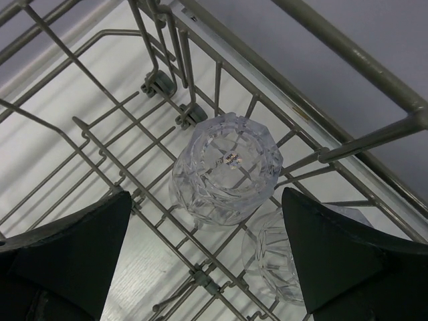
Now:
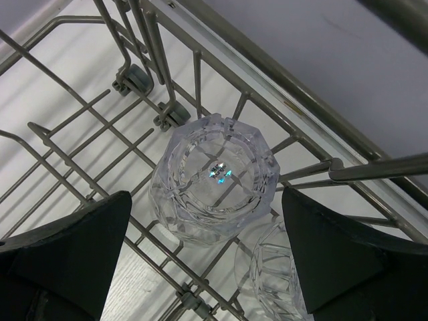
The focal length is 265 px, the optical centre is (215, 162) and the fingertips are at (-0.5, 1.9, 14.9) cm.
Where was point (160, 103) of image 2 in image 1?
[182, 105]
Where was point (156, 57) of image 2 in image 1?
[184, 65]
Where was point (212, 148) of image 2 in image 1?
[227, 144]
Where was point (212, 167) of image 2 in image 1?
[227, 156]
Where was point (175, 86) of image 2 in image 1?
[197, 90]
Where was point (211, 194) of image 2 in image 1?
[225, 178]
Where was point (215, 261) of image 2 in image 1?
[225, 246]
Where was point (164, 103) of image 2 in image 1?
[185, 105]
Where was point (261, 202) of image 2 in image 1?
[267, 186]
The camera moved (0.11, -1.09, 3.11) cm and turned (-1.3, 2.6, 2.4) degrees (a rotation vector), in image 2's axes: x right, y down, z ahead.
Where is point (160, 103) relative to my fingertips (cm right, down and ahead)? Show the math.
In image 1: (182, 105)
Lens distortion: small
Without the rotation = (182, 105) rotated by (1.3, -2.6, -2.4) degrees = (167, 100)
Shift in x = 167 - 160 = 7 px, too small to triangulate
Depth by eye ≈ 25.1 cm
Right of the camera = (x - centre x) * depth / focal length = (160 - 215) * 25.1 / 265 = -5.2 cm
Down from the camera = (y - centre y) * depth / focal length = (103 - 162) * 25.1 / 265 = -5.6 cm
From the fingertips = (right, down, depth) - fingertips = (-5.2, -5.6, 25.1) - (-0.5, 1.9, 14.9) = (-4.7, -7.5, 10.2) cm
If I closed now, would that point be between the fingertips? no
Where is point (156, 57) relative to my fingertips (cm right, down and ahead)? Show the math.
In image 1: (184, 65)
Lens distortion: small
Without the rotation = (184, 65) rotated by (1.3, -2.6, -2.4) degrees = (167, 59)
Shift in x = 167 - 156 = 11 px
Pixels from centre = 167 - 215 = -48 px
Depth = (focal length * move right - pixels from centre * move ahead) / shift = (265 * 0.11 - (-48) * 3.11) / 11 = (29.15 - (-149.28)) / 11 = 178.43 / 11 = 16.2 cm
Right of the camera = (x - centre x) * depth / focal length = (156 - 215) * 16.2 / 265 = -3.6 cm
Down from the camera = (y - centre y) * depth / focal length = (57 - 162) * 16.2 / 265 = -6.4 cm
From the fingertips = (right, down, depth) - fingertips = (-3.6, -6.4, 16.2) - (-0.5, 1.9, 14.9) = (-3.1, -8.3, 1.3) cm
If I closed now, would that point be between the fingertips? no
